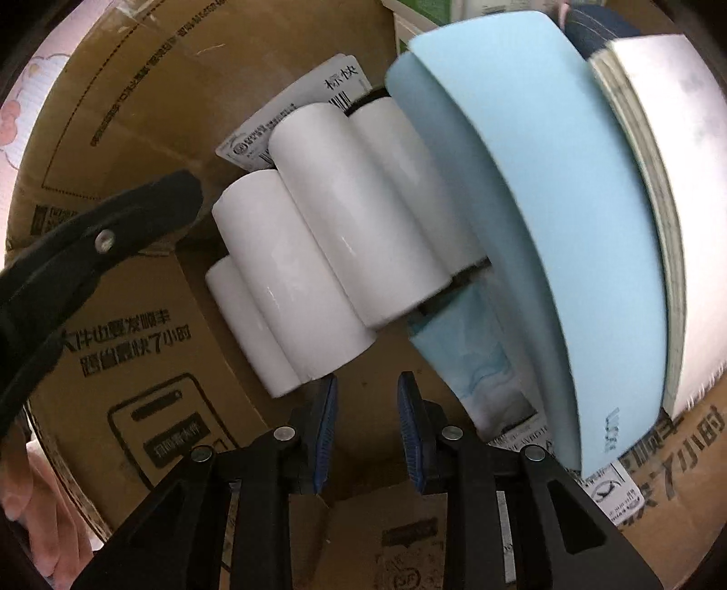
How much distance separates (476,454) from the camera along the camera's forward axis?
0.066 meters

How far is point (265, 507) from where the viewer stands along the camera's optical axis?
2.06 inches

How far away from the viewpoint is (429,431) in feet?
0.264

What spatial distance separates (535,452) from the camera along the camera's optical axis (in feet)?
0.204

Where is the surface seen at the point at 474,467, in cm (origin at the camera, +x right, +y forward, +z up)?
(3.0, 6.2, -4.4)

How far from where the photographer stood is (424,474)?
0.067m

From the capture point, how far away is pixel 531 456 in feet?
0.198

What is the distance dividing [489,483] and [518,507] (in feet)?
0.062

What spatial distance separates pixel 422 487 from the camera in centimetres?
6.7

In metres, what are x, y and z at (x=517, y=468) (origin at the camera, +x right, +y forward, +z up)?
(0.044, 0.061, -0.047)

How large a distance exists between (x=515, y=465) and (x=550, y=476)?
0.038 ft

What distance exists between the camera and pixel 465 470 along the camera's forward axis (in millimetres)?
61

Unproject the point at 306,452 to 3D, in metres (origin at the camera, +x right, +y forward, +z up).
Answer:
(-0.018, 0.077, -0.046)

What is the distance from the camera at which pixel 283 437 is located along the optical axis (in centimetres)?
8.0

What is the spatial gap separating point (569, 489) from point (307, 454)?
0.255ft
